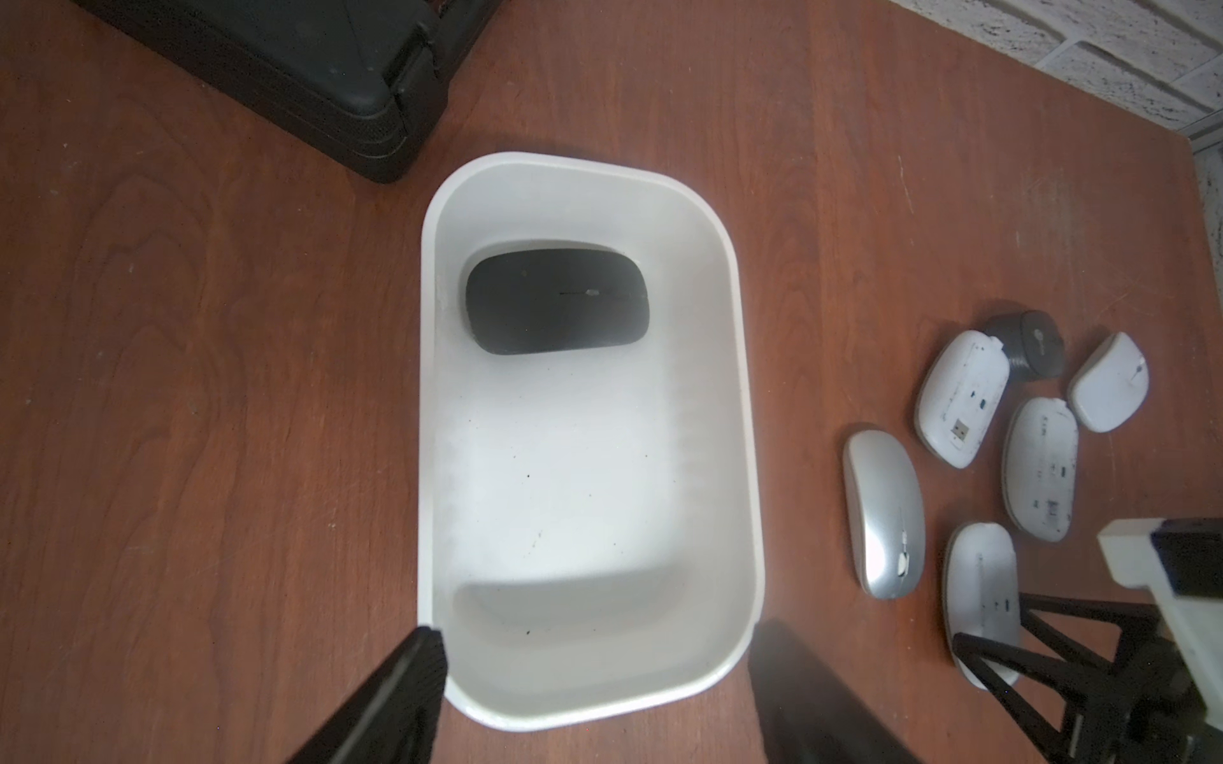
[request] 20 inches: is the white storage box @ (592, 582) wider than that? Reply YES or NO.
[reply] NO
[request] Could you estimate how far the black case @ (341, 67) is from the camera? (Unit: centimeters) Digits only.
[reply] 19.2
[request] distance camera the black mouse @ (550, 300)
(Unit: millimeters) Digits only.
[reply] 243
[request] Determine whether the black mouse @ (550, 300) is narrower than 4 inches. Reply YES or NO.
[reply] YES
